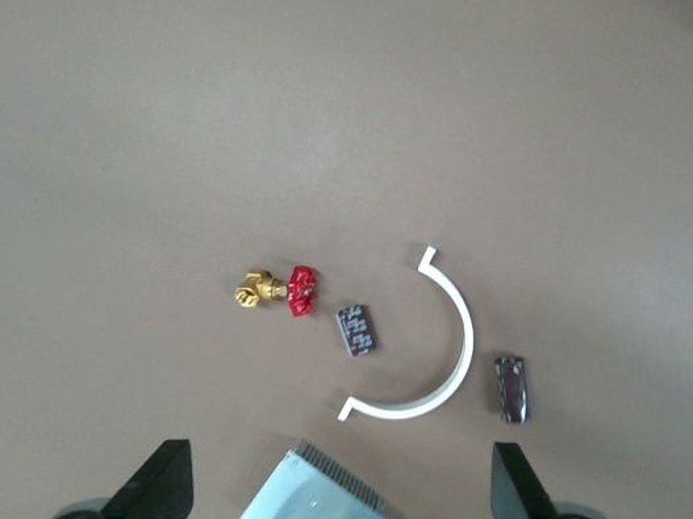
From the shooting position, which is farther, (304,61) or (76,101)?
(76,101)

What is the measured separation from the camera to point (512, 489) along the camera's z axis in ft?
0.40

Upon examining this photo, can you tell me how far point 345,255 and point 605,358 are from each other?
11.14 inches

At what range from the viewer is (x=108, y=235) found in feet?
1.85

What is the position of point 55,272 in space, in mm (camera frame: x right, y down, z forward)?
(-320, 15, 576)

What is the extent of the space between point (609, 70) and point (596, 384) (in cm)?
30.8

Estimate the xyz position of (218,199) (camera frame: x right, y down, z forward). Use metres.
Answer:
(-0.133, -0.063, 0.544)

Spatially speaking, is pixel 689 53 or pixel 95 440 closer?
pixel 689 53

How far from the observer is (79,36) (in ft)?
1.82

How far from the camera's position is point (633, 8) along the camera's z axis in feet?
1.55

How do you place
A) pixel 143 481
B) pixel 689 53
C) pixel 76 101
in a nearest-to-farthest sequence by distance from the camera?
pixel 143 481
pixel 689 53
pixel 76 101

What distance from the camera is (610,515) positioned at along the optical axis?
50.3 centimetres

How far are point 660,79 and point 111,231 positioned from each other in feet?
1.90

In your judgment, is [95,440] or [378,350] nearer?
[378,350]

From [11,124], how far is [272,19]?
1.010 feet

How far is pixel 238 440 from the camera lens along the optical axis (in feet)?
1.83

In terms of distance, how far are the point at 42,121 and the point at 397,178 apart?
0.39 metres

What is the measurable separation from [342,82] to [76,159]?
29.8 cm

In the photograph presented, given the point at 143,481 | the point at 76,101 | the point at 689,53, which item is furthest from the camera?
the point at 76,101

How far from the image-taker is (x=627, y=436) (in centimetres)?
49.5

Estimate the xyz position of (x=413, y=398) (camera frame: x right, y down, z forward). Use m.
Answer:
(0.070, 0.146, 0.526)

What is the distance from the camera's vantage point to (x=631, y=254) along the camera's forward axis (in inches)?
19.07

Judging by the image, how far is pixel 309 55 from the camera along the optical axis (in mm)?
520
